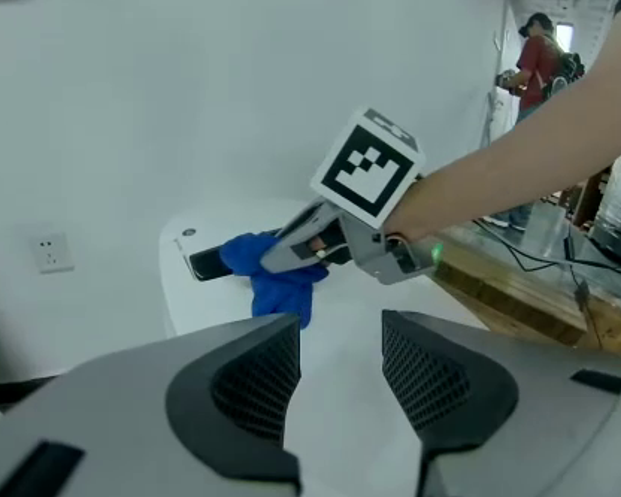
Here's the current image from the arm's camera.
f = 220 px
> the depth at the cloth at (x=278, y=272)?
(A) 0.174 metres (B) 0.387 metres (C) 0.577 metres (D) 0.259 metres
(D)
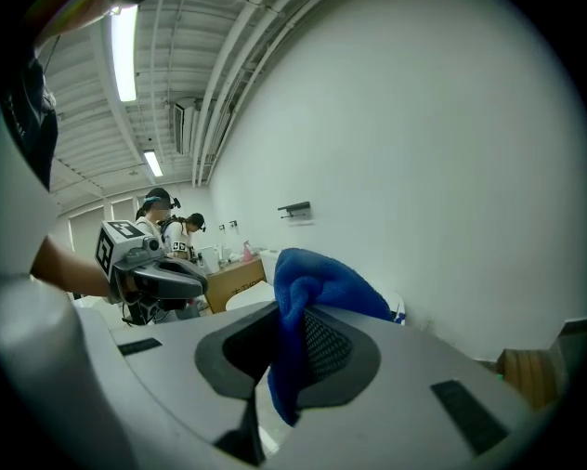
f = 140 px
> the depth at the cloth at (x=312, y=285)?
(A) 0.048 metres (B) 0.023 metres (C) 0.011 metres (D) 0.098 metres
(D)
